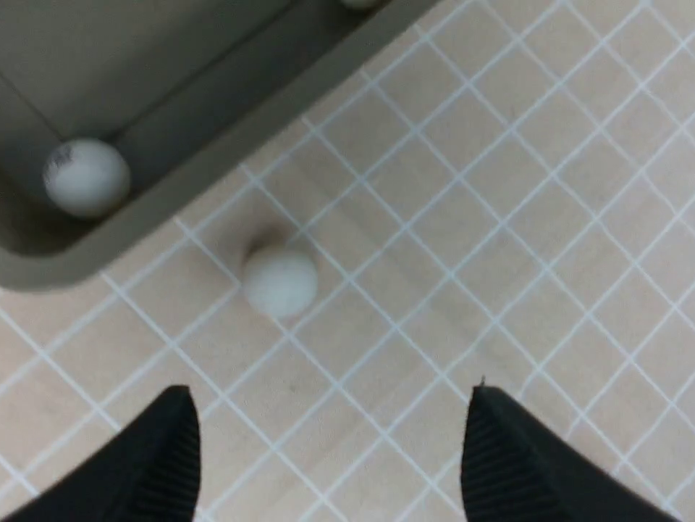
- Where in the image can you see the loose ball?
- <281, 280>
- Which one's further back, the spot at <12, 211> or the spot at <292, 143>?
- the spot at <292, 143>
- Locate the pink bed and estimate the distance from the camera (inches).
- I can't spot any pink bed.
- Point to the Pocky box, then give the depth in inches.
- I can't answer that: there isn't a Pocky box in the photo.
